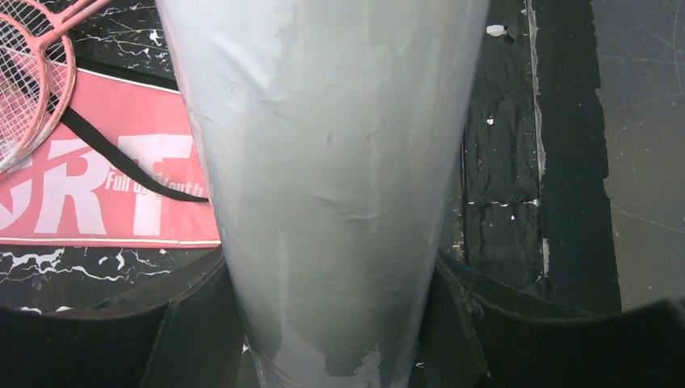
Question: Suppose the racket near x=36, y=48 stays put and the tube near x=324, y=82 gets nudged away from it. Seen from the camera, does the tube near x=324, y=82 slide right or left?
Answer: Right.

Question: After rotating the image 180 degrees, is the tube near x=324, y=82 on the left or right of the racket near x=36, y=48?
Answer: Left.

